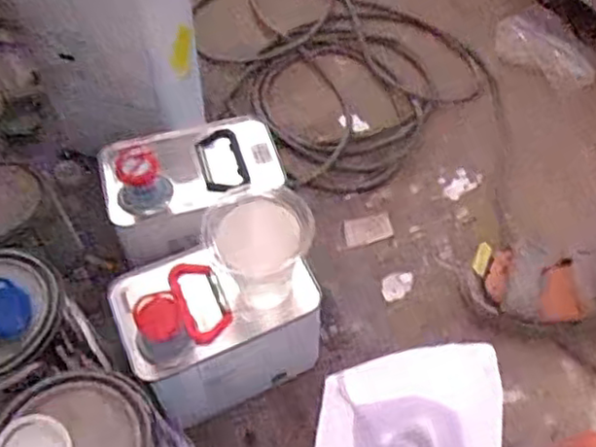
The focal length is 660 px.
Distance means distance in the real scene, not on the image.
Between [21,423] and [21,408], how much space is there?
1.7 centimetres

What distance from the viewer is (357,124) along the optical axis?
949mm

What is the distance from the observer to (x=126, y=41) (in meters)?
1.135

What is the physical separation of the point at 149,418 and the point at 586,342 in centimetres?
50.1

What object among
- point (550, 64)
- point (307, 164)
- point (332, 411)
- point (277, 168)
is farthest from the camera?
point (550, 64)

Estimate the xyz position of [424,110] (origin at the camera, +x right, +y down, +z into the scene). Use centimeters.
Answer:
(18.3, -16.4, 93.7)

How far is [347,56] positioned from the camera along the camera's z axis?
1.033 meters

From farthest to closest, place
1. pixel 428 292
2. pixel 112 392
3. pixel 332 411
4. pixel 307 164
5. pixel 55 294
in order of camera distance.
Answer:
pixel 307 164
pixel 428 292
pixel 55 294
pixel 112 392
pixel 332 411

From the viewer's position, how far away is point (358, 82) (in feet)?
3.401

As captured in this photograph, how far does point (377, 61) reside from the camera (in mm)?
1014

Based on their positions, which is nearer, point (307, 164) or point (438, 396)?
point (438, 396)

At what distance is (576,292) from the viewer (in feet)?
2.332

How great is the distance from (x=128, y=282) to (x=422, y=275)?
0.347m

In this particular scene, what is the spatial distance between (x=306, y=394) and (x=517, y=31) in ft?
2.200

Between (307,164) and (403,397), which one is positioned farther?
(307,164)

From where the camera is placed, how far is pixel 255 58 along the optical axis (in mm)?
1013

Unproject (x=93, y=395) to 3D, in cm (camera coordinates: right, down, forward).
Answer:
(-13.0, 11.0, 45.2)

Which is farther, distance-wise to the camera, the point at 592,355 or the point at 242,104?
the point at 242,104

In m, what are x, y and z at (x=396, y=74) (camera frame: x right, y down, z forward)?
(0.151, -0.229, 0.993)

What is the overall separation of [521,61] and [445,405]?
739 mm

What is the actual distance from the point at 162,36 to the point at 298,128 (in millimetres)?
338

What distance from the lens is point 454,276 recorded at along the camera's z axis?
79.2 cm

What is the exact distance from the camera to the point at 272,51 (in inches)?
40.18
